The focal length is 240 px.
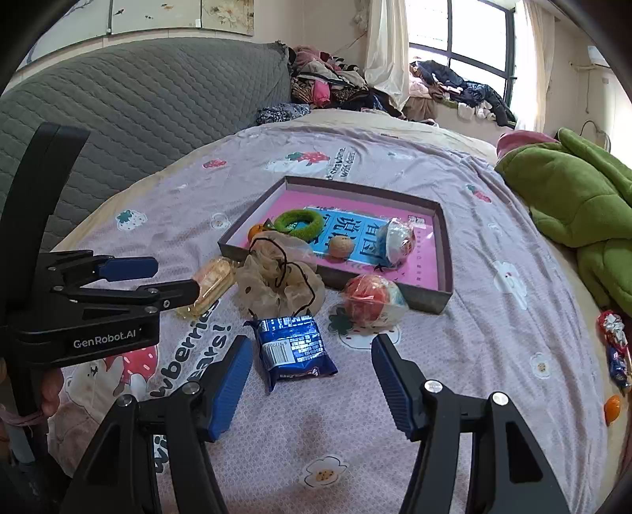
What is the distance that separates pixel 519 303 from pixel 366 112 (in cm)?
176.8

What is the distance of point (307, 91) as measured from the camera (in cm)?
139.9

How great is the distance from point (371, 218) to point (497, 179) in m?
0.486

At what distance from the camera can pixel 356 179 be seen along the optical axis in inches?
19.59

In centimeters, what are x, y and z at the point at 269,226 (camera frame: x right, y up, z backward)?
(-5.9, 6.8, -32.4)

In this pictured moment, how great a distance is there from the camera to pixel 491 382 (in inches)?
6.98

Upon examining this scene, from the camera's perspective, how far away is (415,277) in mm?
292

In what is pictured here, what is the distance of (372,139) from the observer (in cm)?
72.7

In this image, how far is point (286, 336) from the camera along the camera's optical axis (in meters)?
0.201

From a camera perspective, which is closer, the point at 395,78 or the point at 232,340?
the point at 232,340

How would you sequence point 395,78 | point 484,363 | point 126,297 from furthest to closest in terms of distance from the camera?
point 395,78 → point 484,363 → point 126,297

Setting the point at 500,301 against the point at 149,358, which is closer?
the point at 149,358

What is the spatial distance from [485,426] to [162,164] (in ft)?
3.203

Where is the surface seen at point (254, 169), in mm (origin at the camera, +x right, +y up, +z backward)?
(-146, 265, -543)

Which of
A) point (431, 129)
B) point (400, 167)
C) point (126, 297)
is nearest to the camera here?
point (126, 297)

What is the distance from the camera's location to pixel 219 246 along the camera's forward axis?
31.0 cm

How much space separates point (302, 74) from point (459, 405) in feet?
6.785

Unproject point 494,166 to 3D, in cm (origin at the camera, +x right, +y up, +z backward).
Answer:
(64.2, 39.1, -61.4)

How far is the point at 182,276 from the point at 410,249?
302 mm

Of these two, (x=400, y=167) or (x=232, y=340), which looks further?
(x=400, y=167)

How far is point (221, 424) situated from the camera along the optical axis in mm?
69

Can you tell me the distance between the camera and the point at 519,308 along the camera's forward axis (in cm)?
24.0

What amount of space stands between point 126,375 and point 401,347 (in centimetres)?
28.9
